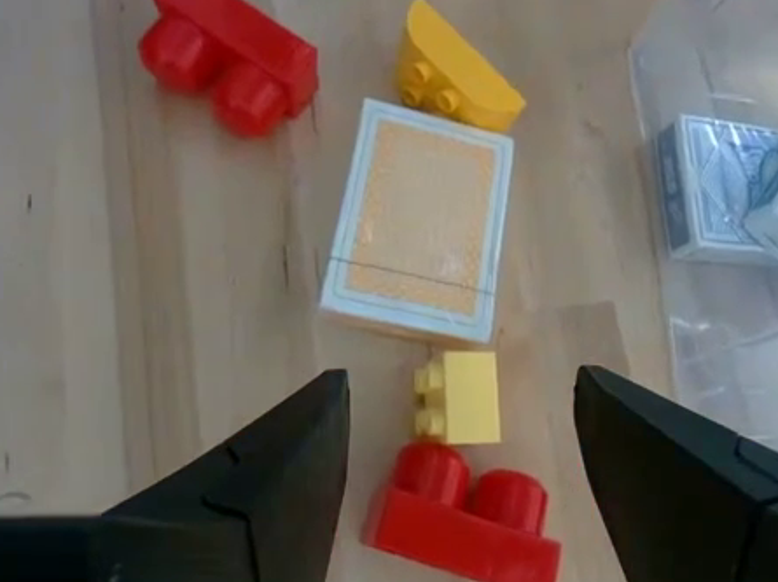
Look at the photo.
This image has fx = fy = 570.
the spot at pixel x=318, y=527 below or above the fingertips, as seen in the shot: below
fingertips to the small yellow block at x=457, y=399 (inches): 3.5
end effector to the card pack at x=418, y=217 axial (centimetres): 12.6
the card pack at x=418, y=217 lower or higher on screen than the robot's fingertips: higher
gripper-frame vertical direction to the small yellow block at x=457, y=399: down
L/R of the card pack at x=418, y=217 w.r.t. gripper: left
